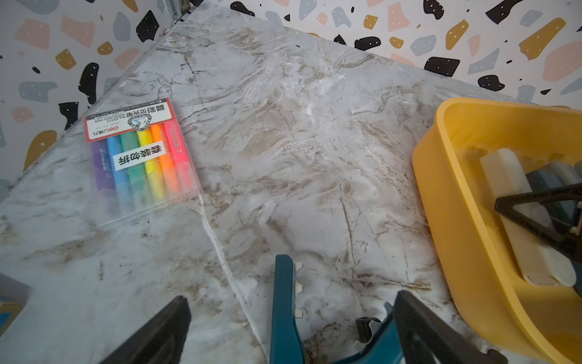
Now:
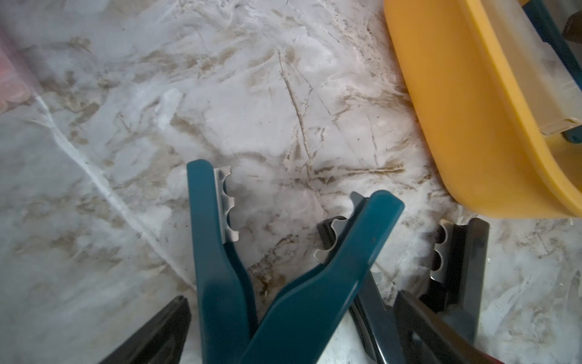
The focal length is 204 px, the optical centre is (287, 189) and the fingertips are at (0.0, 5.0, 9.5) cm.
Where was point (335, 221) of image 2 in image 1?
[372, 322]
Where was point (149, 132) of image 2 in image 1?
[253, 226]
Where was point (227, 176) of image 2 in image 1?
[299, 269]
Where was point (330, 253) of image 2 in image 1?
[366, 346]
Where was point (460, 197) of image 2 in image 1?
[472, 326]
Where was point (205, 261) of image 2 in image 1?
[279, 328]
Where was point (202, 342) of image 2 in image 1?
out of view
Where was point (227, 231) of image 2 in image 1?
[294, 309]
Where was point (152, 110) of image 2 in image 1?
[257, 212]
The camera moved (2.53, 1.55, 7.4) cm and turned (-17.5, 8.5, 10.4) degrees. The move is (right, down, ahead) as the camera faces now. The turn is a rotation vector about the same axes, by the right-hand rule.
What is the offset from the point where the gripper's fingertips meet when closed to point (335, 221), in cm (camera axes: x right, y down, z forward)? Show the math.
Same point in image 1: (372, 322)
Lens distortion: small, but non-square pixels can throw off triangulation
Depth by eye ≈ 11.9 cm
Right of the camera = (x - centre x) * depth / focal length = (335 - 287) * 11.9 / 204 = 2.8 cm
Down from the camera = (y - centre y) * depth / focal length = (221 - 189) * 11.9 / 204 = 1.9 cm
Offset = (right, down, depth) - fingertips = (2.8, 1.9, 11.9) - (0.0, 5.0, 9.5) = (2.8, -3.1, 2.4) cm
Between the fingers? no
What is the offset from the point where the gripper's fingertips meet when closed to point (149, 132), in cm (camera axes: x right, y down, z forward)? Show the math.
Same point in image 1: (253, 226)
Lens distortion: small
With the camera's turn undone = (253, 226) rotated by (17.5, -8.5, -10.4) degrees = (223, 172)
Shift in x = 223 - 149 = 74 px
Pixels from centre = 223 - 287 = -64 px
Depth = (focal length * move right - pixels from centre * move ahead) / shift = (204 * 2.53 - (-64) * 7.4) / 74 = (516.12 - (-473.6)) / 74 = 989.72 / 74 = 13.4 cm
Right of the camera ≈ -9.1 cm
Down from the camera ≈ -3.5 cm
Offset = (right, down, depth) - fingertips = (-9.1, -3.5, 13.4) - (0.0, 5.0, 9.5) = (-9.1, -8.5, 3.9) cm
Between the fingers? no
